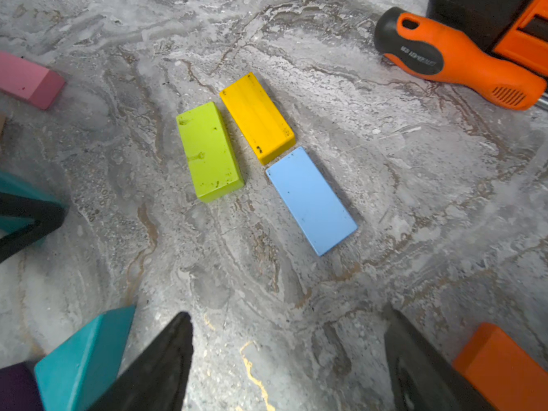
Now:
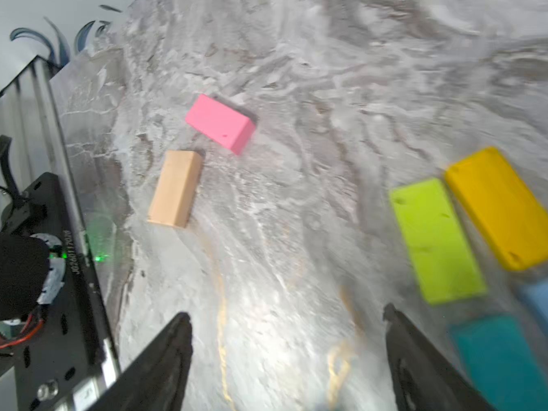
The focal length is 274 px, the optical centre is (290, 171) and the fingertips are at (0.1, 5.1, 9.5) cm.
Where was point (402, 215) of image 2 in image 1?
[183, 133]
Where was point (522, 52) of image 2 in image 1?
[283, 7]
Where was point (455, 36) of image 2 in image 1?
out of view
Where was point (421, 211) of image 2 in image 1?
[198, 127]
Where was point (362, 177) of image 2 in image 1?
[162, 113]
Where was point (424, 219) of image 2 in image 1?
[200, 134]
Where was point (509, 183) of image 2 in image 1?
[260, 97]
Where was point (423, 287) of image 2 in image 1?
[196, 187]
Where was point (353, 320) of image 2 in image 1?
[148, 232]
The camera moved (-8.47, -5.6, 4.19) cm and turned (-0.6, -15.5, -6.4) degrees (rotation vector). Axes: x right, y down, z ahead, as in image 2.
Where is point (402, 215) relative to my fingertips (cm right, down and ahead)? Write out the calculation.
In image 1: (183, 133)
Lens distortion: small
Without the rotation = (183, 133) rotated by (0.6, 15.5, 6.4) degrees = (266, 125)
Shift in x = 266 - 402 = -136 px
Pixels from centre = 266 - 290 = -24 px
Depth = (focal length × move right - pixels from centre × move ahead) / shift = (274 × (-8.47) - (-24) × 4.19) / (-136) = (-2320.78 - (-100.56)) / (-136) = -2220.22 / (-136) = 16.3 cm
Right of the camera ≈ 6.7 cm
Down from the camera ≈ 2.4 cm
From the fingertips = (right, down, depth) - fingertips = (6.7, 2.4, 16.3) - (0.1, 5.1, 9.5) = (6.6, -2.7, 6.8) cm
Between the fingers? no
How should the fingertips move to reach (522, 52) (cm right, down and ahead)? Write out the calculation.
In image 1: (283, 7)
Lens distortion: small
Without the rotation = (283, 7) rotated by (0.6, 15.5, 6.4) degrees = (378, 1)
Shift in x = 378 - 522 = -144 px
Pixels from centre = 378 - 290 = 88 px
Depth = (focal length × move right - pixels from centre × move ahead) / shift = (274 × (-8.47) - 88 × 4.19) / (-144) = (-2320.78 - 368.72) / (-144) = -2689.5 / (-144) = 18.7 cm
Right of the camera ≈ 16.0 cm
Down from the camera ≈ -7.6 cm
From the fingertips = (right, down, depth) - fingertips = (16.0, -7.6, 18.7) - (0.1, 5.1, 9.5) = (15.9, -12.7, 9.2) cm
Between the fingers? no
